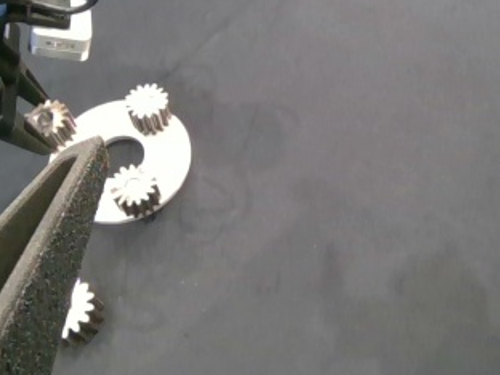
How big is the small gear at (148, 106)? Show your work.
True span: about 4.9 cm
Opposite edges: (141, 85), (157, 132)
Apparent span = sqrt((157 - 141)^2 + (132 - 85)^2) = 50 px
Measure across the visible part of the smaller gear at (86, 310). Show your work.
True span: about 4.4 cm
Opposite edges: (78, 343), (91, 292)
Apparent span = sqrt((91 - 78)^2 + (343 - 292)^2) = 53 px
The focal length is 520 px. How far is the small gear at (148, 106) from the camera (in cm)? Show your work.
Depth = focal length * true span / apparent span = 520 * 4.9 / 50 = 51.0 cm
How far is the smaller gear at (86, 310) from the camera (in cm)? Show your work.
Depth = focal length * true span / apparent span = 520 * 4.4 / 53 = 43.2 cm
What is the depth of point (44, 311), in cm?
8.8
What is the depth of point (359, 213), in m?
0.475
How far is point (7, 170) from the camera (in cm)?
51.5
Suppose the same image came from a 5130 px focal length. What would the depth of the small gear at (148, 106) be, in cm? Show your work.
Depth = focal length * true span / apparent span = 5130 * 4.9 / 50 = 502.7 cm
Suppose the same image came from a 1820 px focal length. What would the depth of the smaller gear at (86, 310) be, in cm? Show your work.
Depth = focal length * true span / apparent span = 1820 * 4.4 / 53 = 151.1 cm
